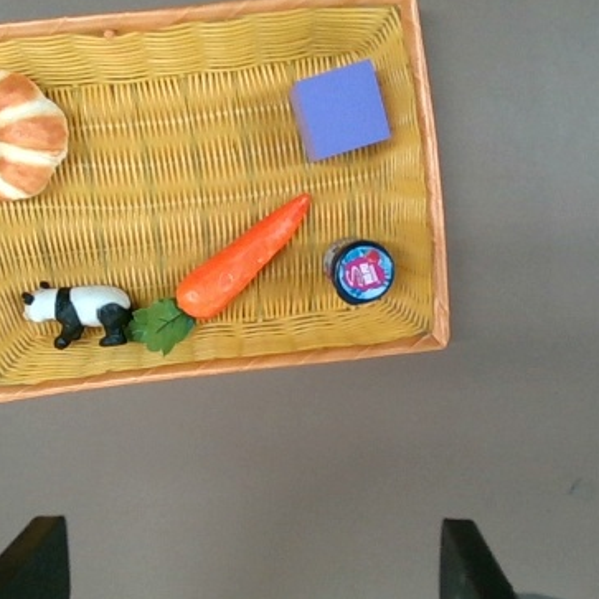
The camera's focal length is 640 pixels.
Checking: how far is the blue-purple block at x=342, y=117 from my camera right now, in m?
0.489m
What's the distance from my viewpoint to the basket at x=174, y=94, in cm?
53.5cm
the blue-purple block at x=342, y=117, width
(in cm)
6.5cm
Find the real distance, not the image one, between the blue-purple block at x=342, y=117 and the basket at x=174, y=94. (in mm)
149mm
